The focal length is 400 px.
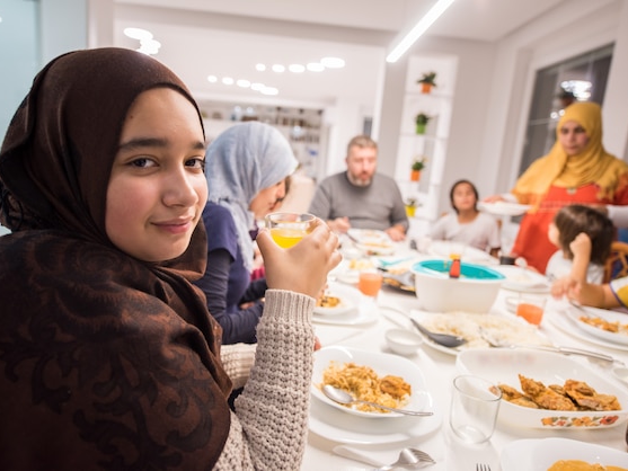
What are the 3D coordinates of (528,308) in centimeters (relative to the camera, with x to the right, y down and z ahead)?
(83, 28, 157)

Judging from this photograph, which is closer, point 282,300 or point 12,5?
point 282,300

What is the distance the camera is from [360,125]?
33.7 feet

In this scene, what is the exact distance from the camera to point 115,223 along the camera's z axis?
0.65 m

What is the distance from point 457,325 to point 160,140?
1.13 m

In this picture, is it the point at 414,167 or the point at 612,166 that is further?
the point at 414,167

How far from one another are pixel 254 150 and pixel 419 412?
1.16 m

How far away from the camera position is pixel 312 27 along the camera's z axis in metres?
4.51

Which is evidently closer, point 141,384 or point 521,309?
point 141,384

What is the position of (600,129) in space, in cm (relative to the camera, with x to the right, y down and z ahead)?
(204, -76, 289)

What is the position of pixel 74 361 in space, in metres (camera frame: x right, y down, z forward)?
(-0.33, 0.17, 0.54)

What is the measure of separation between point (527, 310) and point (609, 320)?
36 centimetres

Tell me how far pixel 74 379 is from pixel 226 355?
1.51 feet

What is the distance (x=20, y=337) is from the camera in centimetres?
53

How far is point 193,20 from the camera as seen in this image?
169 inches

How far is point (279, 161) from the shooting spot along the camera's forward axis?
66.0 inches

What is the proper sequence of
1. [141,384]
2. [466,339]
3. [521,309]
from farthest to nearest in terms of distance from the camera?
[521,309]
[466,339]
[141,384]

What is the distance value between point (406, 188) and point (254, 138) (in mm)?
3989

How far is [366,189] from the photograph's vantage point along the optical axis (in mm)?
3832

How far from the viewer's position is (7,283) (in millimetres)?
555

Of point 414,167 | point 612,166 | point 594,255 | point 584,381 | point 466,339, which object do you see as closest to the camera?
point 584,381

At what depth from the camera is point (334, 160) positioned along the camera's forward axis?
431 inches

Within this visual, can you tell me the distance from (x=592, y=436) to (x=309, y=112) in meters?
12.1
